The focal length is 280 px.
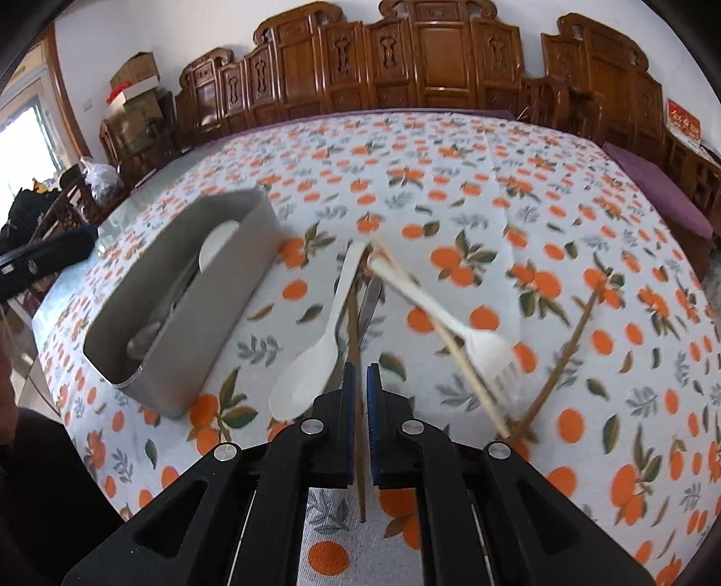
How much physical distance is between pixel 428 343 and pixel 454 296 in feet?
0.140

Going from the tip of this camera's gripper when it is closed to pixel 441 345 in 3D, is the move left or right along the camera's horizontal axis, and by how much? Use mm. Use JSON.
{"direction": "right", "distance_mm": 50}

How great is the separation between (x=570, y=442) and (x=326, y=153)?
0.482 metres

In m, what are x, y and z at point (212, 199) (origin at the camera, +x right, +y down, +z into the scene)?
(-0.160, -0.115, 0.259)

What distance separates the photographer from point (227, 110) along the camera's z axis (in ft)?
4.118

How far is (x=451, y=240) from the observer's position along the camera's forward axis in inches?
8.87

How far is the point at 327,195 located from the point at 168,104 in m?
2.157

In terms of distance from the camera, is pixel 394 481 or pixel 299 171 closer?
pixel 394 481

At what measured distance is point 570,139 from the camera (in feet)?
1.292

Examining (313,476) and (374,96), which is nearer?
(313,476)

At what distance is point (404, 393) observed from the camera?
15.1 centimetres

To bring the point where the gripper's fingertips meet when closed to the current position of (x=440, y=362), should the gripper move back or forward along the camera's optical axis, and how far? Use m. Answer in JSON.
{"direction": "forward", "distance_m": 0.030}

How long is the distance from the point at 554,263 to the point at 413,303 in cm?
13.2

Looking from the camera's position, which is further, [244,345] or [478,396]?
[244,345]

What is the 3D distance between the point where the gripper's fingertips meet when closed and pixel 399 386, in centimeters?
3.5

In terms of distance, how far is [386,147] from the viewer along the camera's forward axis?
388 mm

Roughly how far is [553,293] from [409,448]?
6.82 inches

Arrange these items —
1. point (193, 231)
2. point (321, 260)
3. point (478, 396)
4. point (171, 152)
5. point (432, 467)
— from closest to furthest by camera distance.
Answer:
point (432, 467), point (478, 396), point (321, 260), point (193, 231), point (171, 152)

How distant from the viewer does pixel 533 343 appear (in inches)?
6.07

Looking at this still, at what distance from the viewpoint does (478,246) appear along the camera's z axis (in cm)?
21.7

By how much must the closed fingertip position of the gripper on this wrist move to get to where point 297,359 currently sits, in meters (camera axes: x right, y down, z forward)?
(-0.041, -0.001, 0.046)

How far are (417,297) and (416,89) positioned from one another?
4.006ft

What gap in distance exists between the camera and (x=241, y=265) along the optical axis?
0.204m

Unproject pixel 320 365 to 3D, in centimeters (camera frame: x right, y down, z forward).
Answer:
(-2.4, 3.8, 16.7)

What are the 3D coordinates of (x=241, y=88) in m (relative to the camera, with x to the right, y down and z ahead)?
(-0.686, -1.255, 1.141)

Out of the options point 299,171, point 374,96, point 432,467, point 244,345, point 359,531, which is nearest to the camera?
point 432,467

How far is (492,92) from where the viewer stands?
82.2cm
